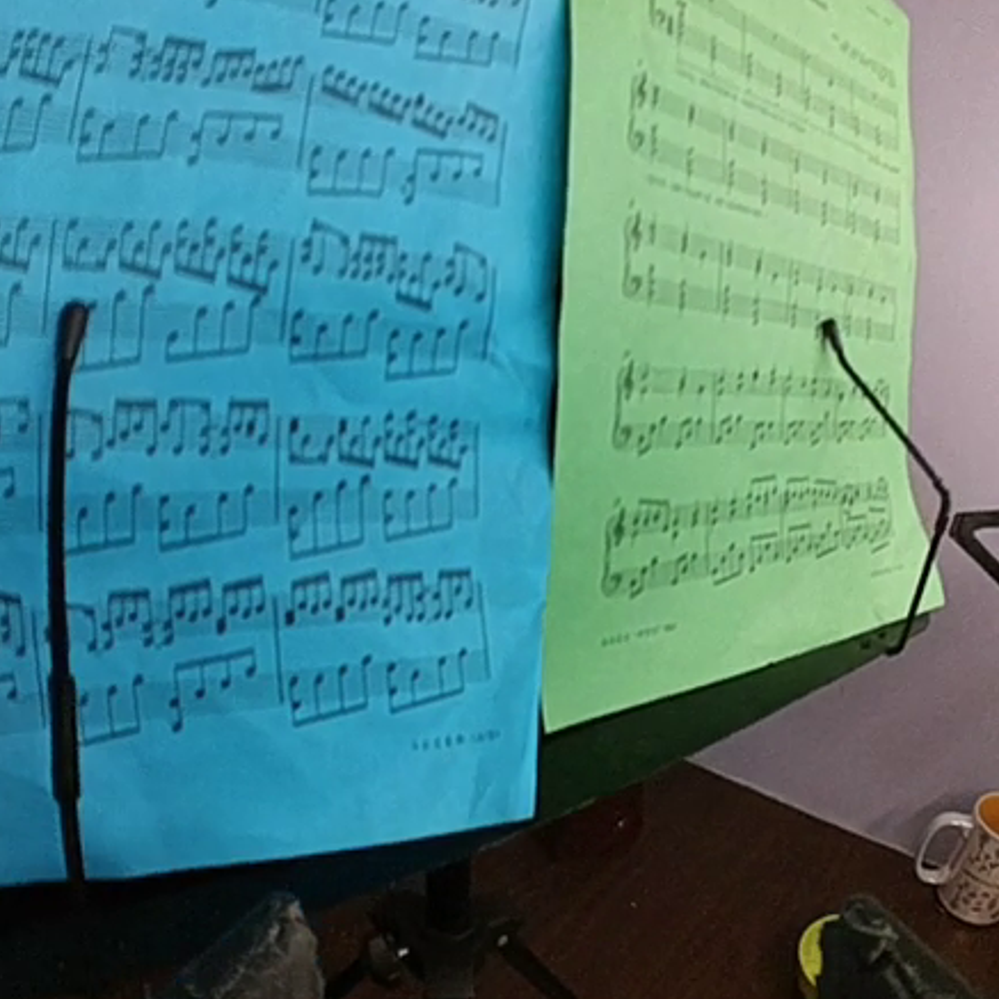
Question: Would a small leftward step of the gripper, as seen by the wrist camera, shrink its side-to-side gap to the thin black page-holder rod located at (828, 325)?
A: no B: yes
Answer: A

Question: After a horizontal flip of the image, would the thin black page-holder rod located at (828, 325) sit on the right side of the tripod leg located at (520, 956)?
A: no B: yes
Answer: A

